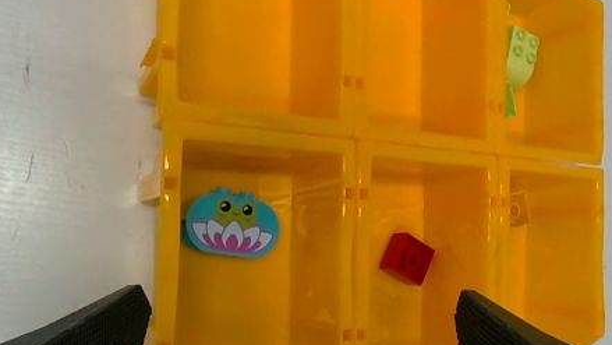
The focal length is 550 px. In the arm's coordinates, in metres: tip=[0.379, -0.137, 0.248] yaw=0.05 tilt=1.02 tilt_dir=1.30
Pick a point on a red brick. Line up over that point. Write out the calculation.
Red brick: pixel (407, 257)
Where the gripper would land: (174, 280)
Gap right in the image ~ 0.189 m
Gap up in the image ~ 0.015 m
Image right, in the arm's axes = (cos(yaw), sin(yaw)) = (cos(0.05), sin(0.05)) = (0.999, 0.050)
Image up, in the arm's axes = (-sin(yaw), cos(yaw)) = (-0.050, 0.999)
Move = gap right * image right + gap up * image up = 0.189 * (0.999, 0.050) + 0.015 * (-0.050, 0.999) = (0.188, 0.024) m
Goal = tip + move = (0.379, -0.137) + (0.188, 0.024) = (0.567, -0.113) m
Distance to move = sqrt(0.188**2 + 0.024**2) = 0.190 m
Already lined up (within 0.02 m)? 0.190 >= 0.02, so no
